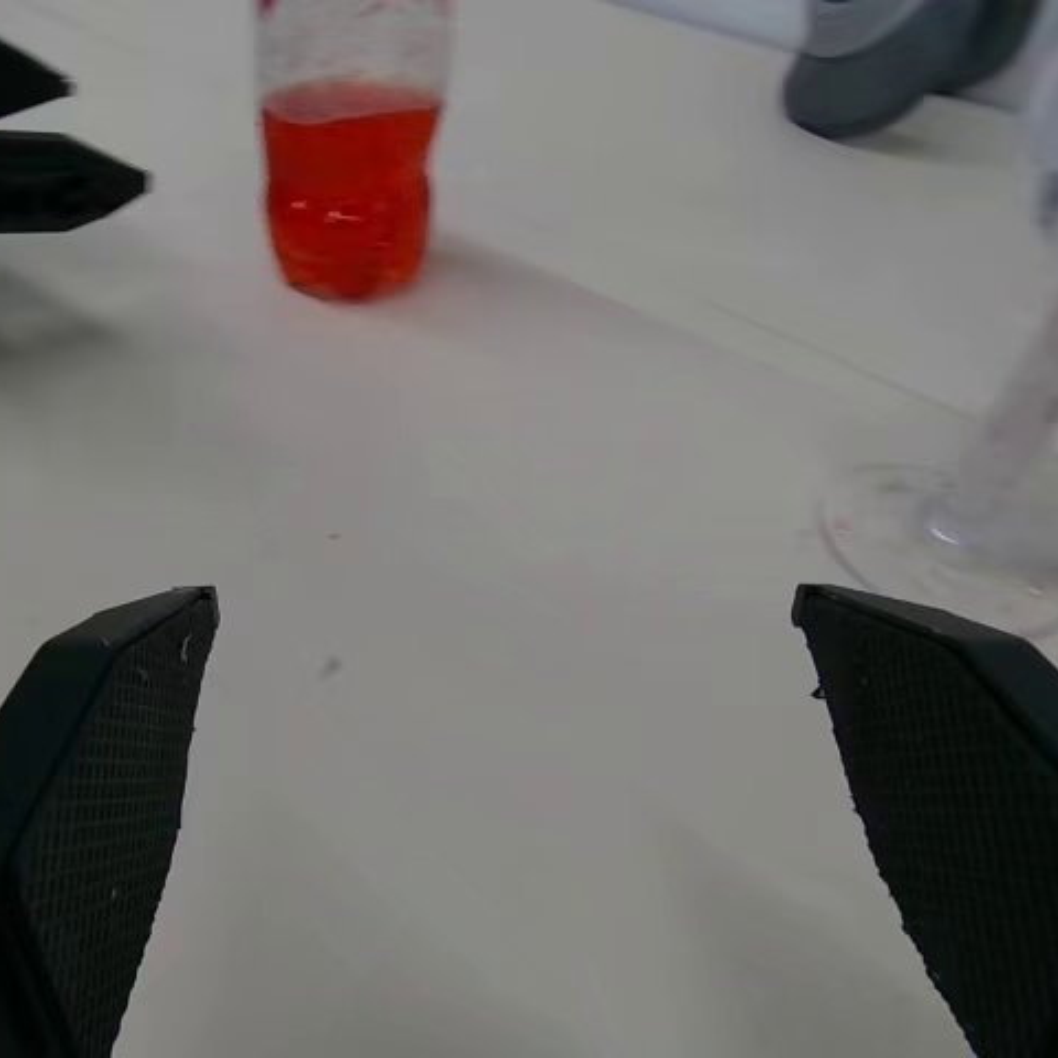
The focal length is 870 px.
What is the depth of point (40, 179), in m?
0.262
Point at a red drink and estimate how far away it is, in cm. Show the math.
Location: (349, 142)
Edges: (333, 295), (354, 80)
Size in pixels = sqrt((354 - 333)^2 + (295 - 80)^2) = 216 px
Actual size ≈ 7.2 cm
Depth = focal length * actual size / size in pixels = 870 * 7.2 / 216 = 29.0 cm
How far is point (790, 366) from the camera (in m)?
0.308
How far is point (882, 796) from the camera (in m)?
0.085
